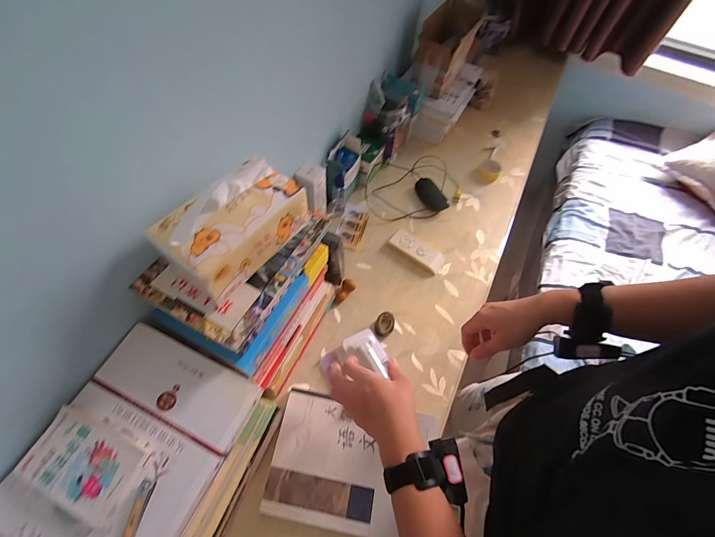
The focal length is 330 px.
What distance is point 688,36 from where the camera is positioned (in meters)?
1.274

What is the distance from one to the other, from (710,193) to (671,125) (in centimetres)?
38.0

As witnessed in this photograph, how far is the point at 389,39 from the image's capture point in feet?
3.393

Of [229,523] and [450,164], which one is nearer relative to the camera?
[229,523]

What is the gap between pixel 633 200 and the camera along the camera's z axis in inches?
49.00

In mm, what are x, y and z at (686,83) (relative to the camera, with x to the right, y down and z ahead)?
(1243, -699, 1298)

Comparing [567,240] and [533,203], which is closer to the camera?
[567,240]

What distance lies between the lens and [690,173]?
122.6 cm

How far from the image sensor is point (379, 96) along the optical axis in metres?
0.823

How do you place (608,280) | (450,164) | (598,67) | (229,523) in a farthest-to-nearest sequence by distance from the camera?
(598,67) > (608,280) > (450,164) > (229,523)

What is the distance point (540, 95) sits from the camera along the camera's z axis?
1.302 meters

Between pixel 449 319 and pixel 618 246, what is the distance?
0.822 metres

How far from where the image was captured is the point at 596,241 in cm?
113.0

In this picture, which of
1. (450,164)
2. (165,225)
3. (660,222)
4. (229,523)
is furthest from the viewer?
(660,222)

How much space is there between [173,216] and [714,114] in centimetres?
194.2

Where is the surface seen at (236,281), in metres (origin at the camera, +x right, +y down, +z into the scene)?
(-0.135, 0.015, 0.366)

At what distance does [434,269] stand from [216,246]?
1.703ft

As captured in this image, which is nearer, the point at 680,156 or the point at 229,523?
the point at 229,523

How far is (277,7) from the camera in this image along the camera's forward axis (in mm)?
1059

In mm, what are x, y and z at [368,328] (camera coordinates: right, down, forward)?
(21, 117, 643)

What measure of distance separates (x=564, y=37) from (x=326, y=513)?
1.824 metres

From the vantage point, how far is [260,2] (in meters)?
1.044

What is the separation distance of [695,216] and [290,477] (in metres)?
1.552
